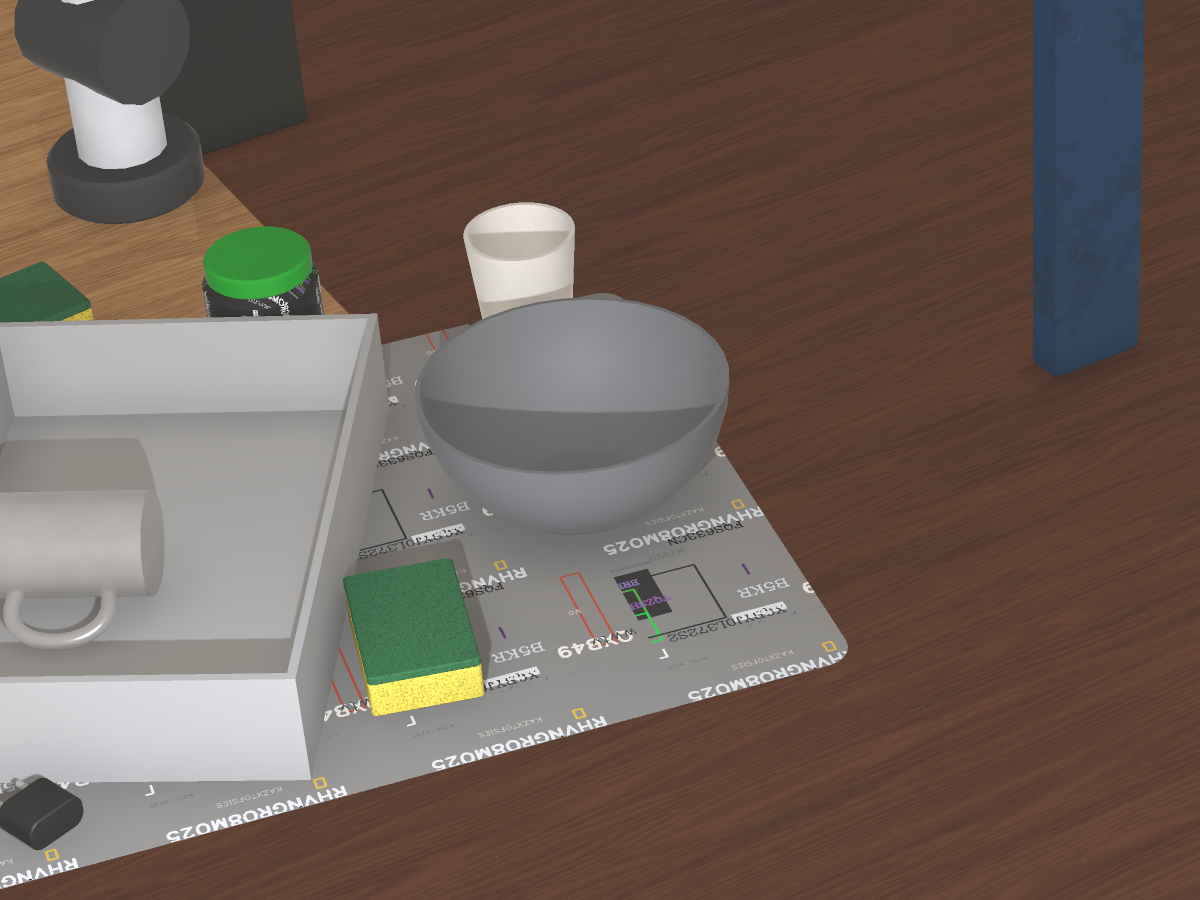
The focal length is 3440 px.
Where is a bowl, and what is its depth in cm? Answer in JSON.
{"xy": [574, 411], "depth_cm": 224.6}
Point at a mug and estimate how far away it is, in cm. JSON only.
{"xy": [78, 554], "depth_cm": 209.4}
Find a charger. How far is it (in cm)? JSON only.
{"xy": [40, 813], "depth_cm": 194.9}
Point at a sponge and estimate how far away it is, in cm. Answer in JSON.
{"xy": [413, 637], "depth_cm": 204.2}
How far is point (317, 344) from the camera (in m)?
2.27
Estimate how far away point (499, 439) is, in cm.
222.6
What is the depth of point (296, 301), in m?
2.27
